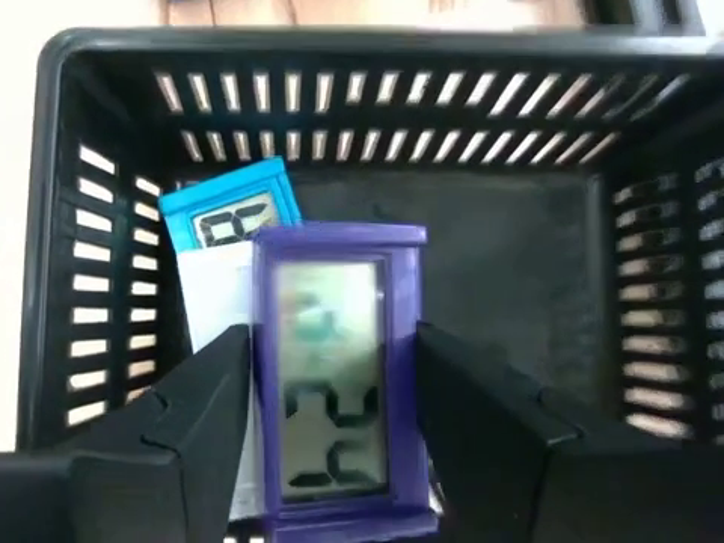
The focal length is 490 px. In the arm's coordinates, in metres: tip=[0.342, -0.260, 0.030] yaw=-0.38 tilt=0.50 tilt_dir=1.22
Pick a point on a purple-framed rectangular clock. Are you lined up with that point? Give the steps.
Purple-framed rectangular clock: pixel (338, 376)
Spot straight below the gripper: (341, 353)
Error right in the picture ≈ -0.002 m
Error up in the picture ≈ -0.004 m
Picture right, in the arm's axes = (cos(yaw), sin(yaw)) = (cos(-0.38), sin(-0.38)) = (0.929, -0.371)
Picture up, in the arm's axes = (-sin(yaw), cos(yaw)) = (0.371, 0.929)
Move = error right · picture right + error up · picture up = -0.002 · (0.929, -0.371) + (-0.004) · (0.371, 0.929) = (-0.003, -0.003) m
New position = tip + move = (0.342, -0.260) + (-0.003, -0.003) = (0.339, -0.263) m
Length of the move = √((-0.003)² + (-0.003)²) = 0.004 m
Lined up (within 0.02 m)? 0.004 < 0.02, so yes
